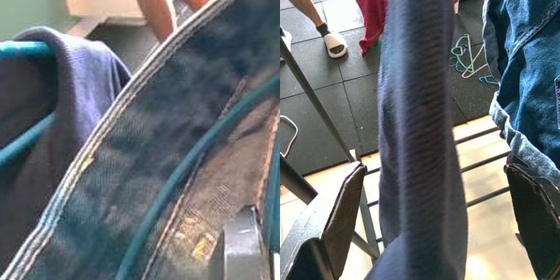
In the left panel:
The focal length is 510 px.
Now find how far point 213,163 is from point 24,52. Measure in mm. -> roughly 108 millimetres
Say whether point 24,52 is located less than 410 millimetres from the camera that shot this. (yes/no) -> yes
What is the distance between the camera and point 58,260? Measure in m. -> roughly 0.137 metres
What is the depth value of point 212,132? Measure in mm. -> roughly 143 millimetres
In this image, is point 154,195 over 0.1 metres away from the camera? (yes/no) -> yes
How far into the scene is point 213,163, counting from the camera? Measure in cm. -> roughly 14.0 centimetres
